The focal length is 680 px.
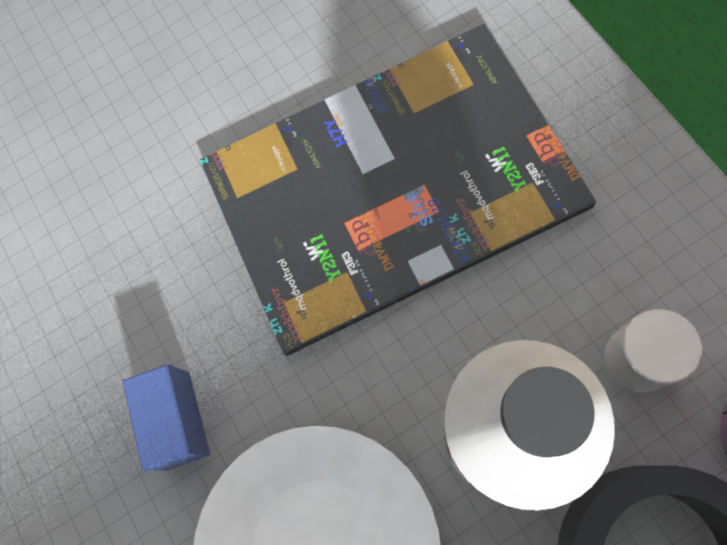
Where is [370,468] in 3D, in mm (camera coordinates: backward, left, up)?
(-407, -4, -117)

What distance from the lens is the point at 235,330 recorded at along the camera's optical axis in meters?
0.454

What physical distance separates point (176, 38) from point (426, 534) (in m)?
0.397

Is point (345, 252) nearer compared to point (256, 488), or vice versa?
point (256, 488)

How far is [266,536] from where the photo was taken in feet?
1.351

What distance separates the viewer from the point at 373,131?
469 mm

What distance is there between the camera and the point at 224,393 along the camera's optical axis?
443 millimetres

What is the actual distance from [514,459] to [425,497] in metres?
0.154

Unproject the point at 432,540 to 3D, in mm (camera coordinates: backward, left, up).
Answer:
(-388, -39, -152)

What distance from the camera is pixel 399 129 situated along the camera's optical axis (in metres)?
0.467

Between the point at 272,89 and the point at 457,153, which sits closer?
the point at 457,153

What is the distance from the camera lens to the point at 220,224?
0.476 metres

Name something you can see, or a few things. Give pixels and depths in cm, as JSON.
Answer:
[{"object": "cylinder", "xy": [653, 351], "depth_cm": 37.2}, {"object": "bottle", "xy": [531, 422], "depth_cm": 22.9}, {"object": "block", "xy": [165, 418], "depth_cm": 40.2}, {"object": "book", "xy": [392, 187], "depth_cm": 45.6}]

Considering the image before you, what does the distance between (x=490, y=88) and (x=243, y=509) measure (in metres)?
0.317

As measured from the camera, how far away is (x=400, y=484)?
1.314 ft

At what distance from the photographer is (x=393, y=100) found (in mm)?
474

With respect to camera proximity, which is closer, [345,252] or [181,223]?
[345,252]

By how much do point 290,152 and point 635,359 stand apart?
0.846 feet
